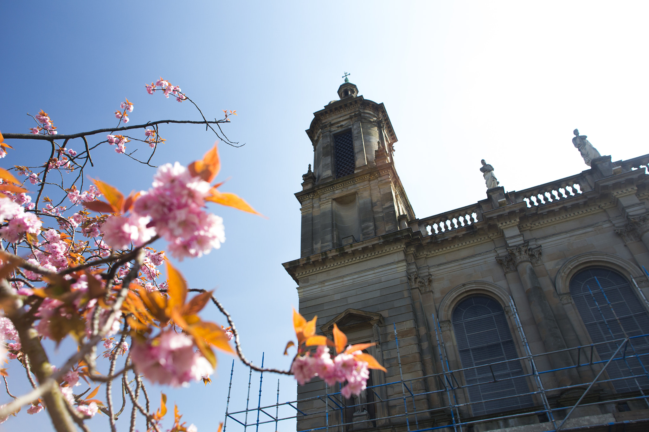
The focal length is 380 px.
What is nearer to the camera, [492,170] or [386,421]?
[386,421]

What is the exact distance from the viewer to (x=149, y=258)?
8969 mm

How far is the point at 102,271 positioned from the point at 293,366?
2008 mm

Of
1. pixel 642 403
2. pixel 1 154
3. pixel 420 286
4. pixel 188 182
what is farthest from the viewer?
pixel 420 286

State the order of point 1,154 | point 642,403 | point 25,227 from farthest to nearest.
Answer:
1. point 642,403
2. point 1,154
3. point 25,227

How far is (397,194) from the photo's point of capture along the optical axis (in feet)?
64.8

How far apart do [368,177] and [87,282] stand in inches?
670

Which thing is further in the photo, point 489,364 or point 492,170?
point 492,170

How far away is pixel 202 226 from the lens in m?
2.65

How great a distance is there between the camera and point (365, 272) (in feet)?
49.9

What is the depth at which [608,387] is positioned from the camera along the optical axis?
1054 cm

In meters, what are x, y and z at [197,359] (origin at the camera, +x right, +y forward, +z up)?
(-0.78, 2.35, -0.89)

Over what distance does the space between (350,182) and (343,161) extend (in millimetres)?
2860

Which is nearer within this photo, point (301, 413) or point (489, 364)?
point (489, 364)

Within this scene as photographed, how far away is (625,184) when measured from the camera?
43.8ft

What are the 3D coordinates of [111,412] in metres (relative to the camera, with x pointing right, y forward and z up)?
(-1.69, 3.03, -1.57)

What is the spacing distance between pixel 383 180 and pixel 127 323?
53.2ft

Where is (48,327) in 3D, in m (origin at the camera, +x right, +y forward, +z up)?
(-1.84, 2.55, -0.75)

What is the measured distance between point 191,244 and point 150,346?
724mm

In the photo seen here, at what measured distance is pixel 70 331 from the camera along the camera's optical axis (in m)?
2.52

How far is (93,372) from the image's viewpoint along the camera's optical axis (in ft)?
8.11

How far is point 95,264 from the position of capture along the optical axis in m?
2.53

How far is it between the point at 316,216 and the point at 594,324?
38.4ft
